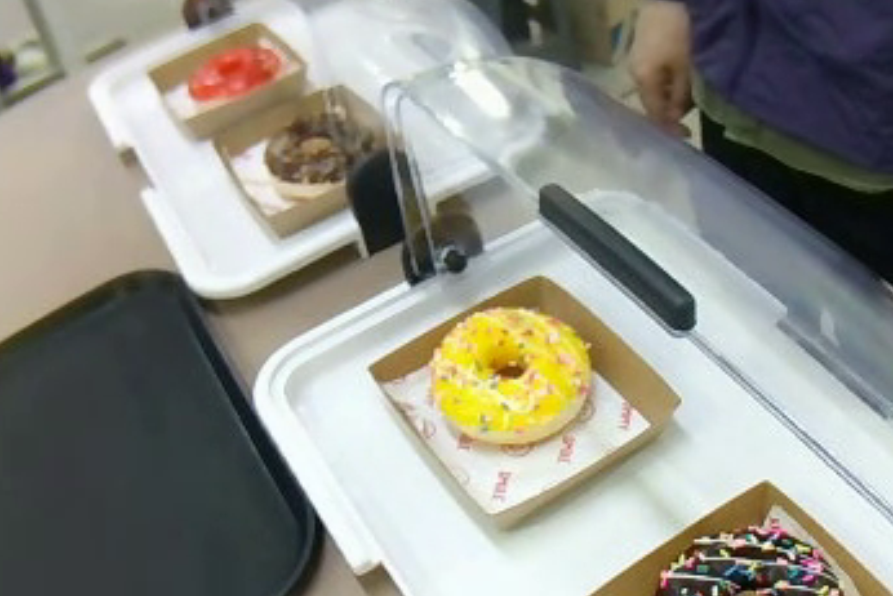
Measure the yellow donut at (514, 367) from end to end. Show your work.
Actual size: about 9.2 cm
Opposite edges: (432, 375), (589, 375)
Apparent size = 589 - 432 = 157 px
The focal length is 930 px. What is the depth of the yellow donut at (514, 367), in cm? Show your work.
Distance = focal length * actual size / apparent size = 930 * 9.2 / 157 = 54.5 cm
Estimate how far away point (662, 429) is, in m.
0.525
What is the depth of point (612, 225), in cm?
36.3
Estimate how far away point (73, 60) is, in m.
2.123
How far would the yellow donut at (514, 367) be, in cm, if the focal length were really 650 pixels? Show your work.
Distance = focal length * actual size / apparent size = 650 * 9.2 / 157 = 38.1 cm
